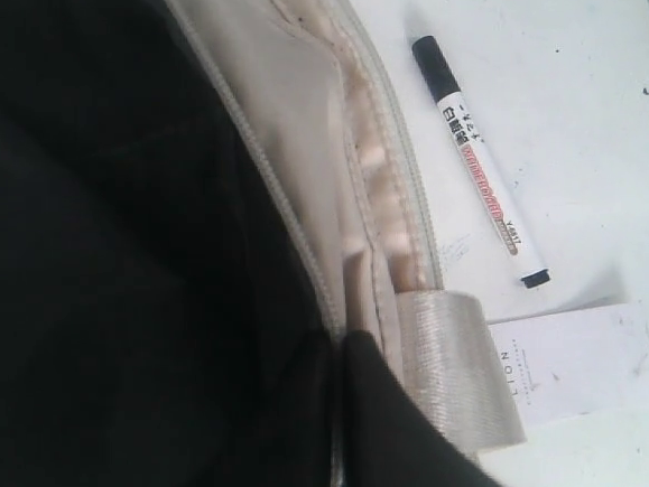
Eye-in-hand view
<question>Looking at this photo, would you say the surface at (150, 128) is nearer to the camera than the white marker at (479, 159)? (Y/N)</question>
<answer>Y.</answer>
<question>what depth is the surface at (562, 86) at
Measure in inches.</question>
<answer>11.7</answer>
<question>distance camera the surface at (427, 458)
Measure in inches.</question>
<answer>2.8</answer>
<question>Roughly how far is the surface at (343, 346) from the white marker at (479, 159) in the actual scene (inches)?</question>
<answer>7.2</answer>
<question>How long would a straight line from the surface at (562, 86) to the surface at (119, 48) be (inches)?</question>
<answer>8.8</answer>
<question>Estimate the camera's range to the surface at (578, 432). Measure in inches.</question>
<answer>10.1</answer>
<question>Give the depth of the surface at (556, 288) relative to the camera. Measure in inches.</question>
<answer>10.7</answer>
